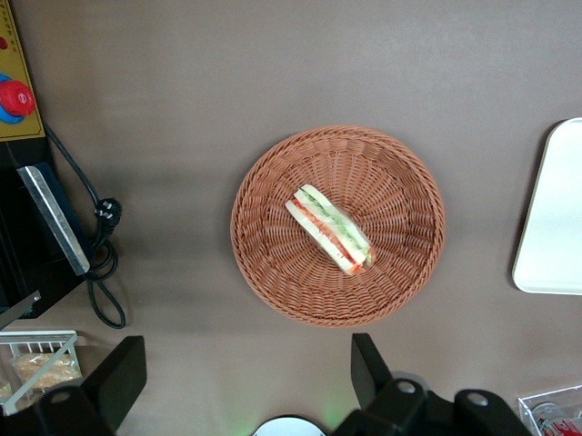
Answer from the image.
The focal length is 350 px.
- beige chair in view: 0.
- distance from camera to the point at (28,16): 0.467 m.
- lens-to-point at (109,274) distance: 0.570 m.
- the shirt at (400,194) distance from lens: Shirt not visible.
